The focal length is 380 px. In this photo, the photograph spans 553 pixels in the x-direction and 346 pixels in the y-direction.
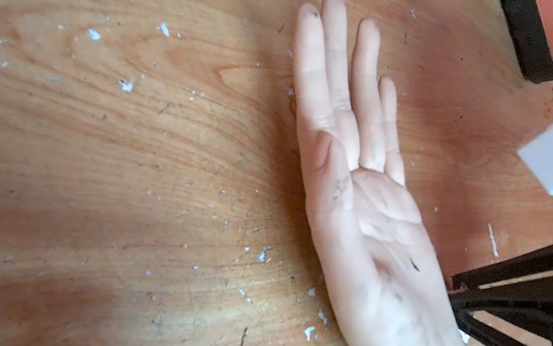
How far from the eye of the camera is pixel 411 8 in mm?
286

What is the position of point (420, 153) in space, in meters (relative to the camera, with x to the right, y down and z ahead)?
(0.096, -0.011, 0.261)

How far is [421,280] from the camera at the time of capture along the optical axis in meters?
0.171

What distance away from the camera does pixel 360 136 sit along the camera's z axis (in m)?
0.190

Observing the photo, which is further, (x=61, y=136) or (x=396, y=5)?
(x=396, y=5)

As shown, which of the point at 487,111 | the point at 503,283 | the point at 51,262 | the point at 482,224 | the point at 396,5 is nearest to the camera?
the point at 51,262

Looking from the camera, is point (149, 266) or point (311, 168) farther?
point (311, 168)

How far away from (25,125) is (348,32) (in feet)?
0.576

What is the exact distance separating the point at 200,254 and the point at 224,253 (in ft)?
0.036

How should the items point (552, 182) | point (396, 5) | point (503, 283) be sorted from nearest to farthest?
1. point (552, 182)
2. point (503, 283)
3. point (396, 5)

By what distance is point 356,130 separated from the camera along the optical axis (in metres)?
0.181

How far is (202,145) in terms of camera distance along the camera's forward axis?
0.152m

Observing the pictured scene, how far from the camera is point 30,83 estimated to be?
117mm

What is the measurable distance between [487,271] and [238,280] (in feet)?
0.565

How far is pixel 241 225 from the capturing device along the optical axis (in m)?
0.157

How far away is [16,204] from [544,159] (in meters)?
0.203

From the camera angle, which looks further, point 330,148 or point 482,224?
point 482,224

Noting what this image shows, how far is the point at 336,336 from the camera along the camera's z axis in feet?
0.594

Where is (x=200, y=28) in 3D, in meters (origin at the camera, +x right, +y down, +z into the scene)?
(-0.031, -0.054, 0.162)

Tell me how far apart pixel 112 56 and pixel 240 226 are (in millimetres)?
75

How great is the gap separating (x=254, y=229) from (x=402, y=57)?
0.169 meters

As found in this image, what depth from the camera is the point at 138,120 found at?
137 millimetres

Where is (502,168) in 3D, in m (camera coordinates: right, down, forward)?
(0.203, -0.002, 0.350)
